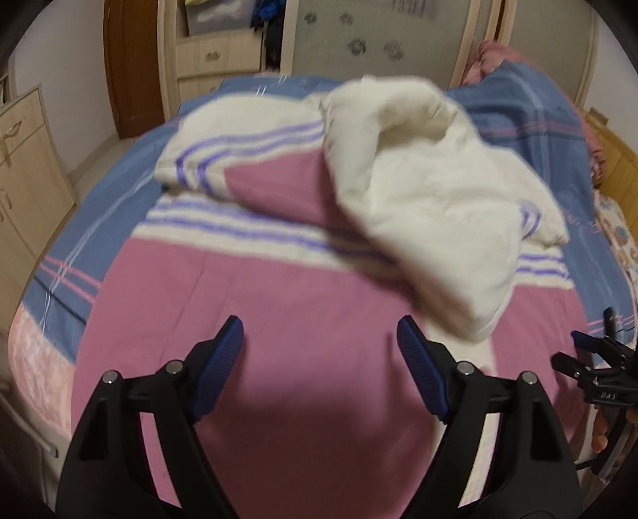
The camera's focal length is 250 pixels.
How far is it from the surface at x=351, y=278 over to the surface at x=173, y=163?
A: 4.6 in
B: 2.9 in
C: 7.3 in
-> C
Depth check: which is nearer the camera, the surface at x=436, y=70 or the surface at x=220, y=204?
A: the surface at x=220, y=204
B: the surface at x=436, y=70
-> A
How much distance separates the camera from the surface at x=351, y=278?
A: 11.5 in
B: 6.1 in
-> B
